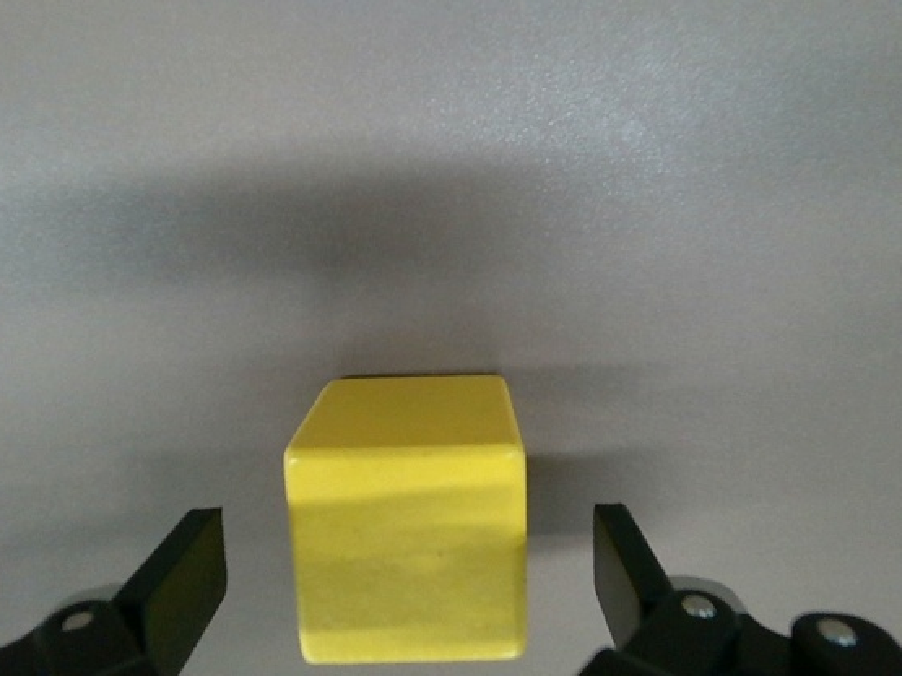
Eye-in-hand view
The camera is separated from the small bright yellow cube-like block at (405, 468) by 12.6cm.
In the wrist camera image, the vertical offset of the small bright yellow cube-like block at (405, 468) from the gripper's pointing line is 2.8cm up.
